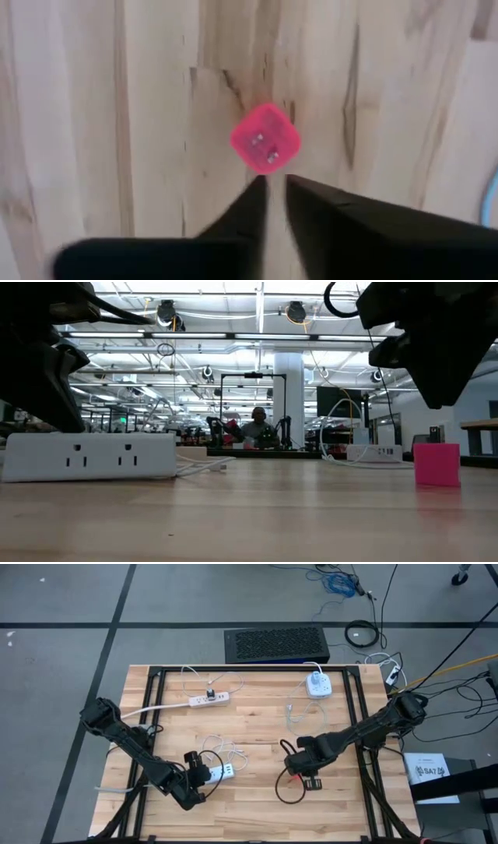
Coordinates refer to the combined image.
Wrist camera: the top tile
1. Tell me if the surface at (429, 138) is nearer to the camera than 7 cm.
no
2. Is the surface at (293, 206) more distant from the camera than 20 cm?
no
3. Find the depth of the surface at (21, 110).
approximately 16.7 cm
4. Find the depth of the surface at (266, 99).
approximately 16.2 cm
5. How far apart are the surface at (341, 149) and the surface at (21, 110) in real space, point to point?
approximately 21.5 cm
